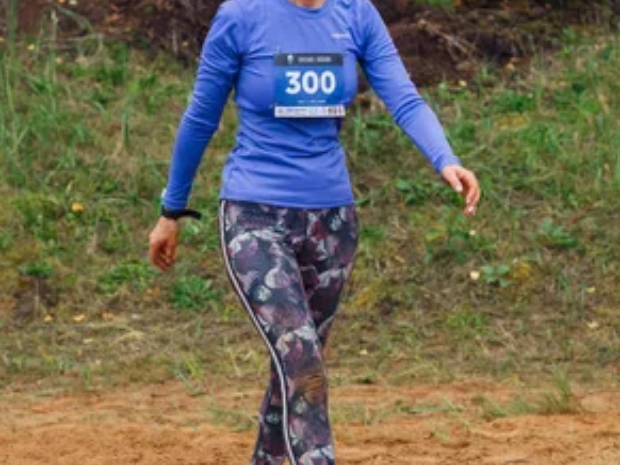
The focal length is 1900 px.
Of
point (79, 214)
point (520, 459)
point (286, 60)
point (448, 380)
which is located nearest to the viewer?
point (286, 60)

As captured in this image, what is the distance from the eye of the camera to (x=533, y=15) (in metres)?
11.9

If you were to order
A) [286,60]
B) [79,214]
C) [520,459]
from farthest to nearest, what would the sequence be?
[79,214] > [520,459] > [286,60]

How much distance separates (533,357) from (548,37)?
3.16 meters

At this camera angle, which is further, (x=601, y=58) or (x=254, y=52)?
(x=601, y=58)

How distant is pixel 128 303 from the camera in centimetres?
986

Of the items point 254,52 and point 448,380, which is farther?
point 448,380

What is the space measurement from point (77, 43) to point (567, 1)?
3097 millimetres

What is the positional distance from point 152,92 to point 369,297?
2.45 m

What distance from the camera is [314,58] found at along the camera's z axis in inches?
220

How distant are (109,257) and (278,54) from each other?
15.7 ft

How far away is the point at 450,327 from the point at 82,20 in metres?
3.89

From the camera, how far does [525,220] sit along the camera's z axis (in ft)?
33.5

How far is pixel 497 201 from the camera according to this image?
10375 millimetres

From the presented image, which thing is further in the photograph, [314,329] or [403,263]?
[403,263]

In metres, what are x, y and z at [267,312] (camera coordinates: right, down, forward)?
(-0.12, 0.23, 5.54)

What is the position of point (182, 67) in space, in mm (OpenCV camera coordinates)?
(-793, -1027, 11879)

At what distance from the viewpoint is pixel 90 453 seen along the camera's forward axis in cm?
757

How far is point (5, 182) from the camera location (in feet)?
35.5

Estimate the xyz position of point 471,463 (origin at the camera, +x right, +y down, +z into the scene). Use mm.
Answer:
(614, 879, 7194)

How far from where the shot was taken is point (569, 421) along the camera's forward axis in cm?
791

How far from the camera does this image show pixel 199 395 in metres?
8.77

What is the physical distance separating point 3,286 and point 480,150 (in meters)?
2.77
